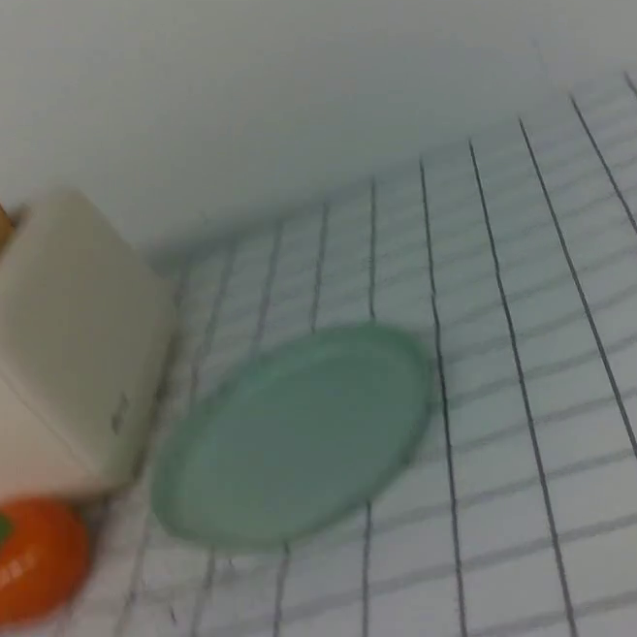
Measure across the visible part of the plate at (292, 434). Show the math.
Real size ≈ 18.6 cm
Edges: (152, 503), (433, 377)
Size in pixels = sqrt((433 - 152)^2 + (503 - 377)^2) = 308 px
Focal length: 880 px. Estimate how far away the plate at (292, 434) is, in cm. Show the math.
Distance from the camera = focal length * real size / size in pixels = 880 * 18.6 / 308 = 53.1 cm
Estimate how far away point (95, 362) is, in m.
0.553
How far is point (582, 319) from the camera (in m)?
0.519
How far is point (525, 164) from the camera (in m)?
0.694
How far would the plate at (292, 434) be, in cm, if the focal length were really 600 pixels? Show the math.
Distance from the camera = focal length * real size / size in pixels = 600 * 18.6 / 308 = 36.2 cm
